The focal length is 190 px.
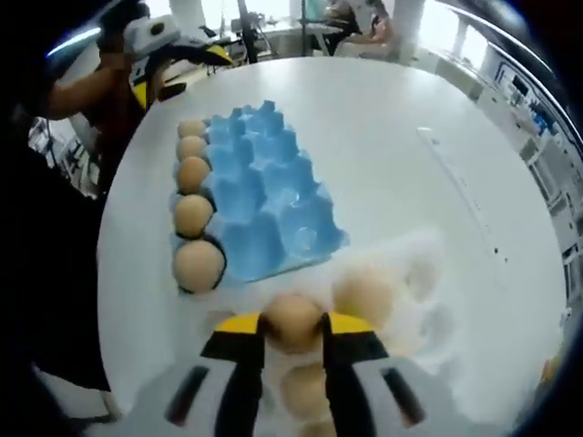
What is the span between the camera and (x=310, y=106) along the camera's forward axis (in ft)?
0.904

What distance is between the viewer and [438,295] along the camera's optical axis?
12.5cm

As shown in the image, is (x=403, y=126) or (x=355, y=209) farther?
(x=403, y=126)

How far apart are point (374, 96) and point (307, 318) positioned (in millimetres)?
404

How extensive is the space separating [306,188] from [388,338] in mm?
140

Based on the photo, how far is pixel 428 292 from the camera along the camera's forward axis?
0.402 feet

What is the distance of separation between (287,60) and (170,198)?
0.550 metres

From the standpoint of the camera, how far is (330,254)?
13.8 centimetres

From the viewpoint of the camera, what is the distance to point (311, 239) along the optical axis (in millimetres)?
149

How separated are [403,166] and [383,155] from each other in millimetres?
30

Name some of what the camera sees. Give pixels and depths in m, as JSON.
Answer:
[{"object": "white worktop", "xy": [383, 127], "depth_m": 0.247}, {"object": "blue egg tray", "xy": [264, 197], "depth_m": 0.159}]

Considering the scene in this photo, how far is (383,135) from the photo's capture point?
23.8 centimetres

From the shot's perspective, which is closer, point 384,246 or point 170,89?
point 384,246

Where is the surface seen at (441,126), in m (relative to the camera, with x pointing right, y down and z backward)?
(0.299, -0.199, -0.264)

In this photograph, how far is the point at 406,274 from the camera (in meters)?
0.128

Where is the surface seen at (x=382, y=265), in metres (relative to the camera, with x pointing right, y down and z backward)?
(0.066, 0.031, -0.130)

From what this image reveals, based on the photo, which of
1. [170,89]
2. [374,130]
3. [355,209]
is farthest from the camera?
[170,89]

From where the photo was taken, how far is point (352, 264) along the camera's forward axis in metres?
0.132
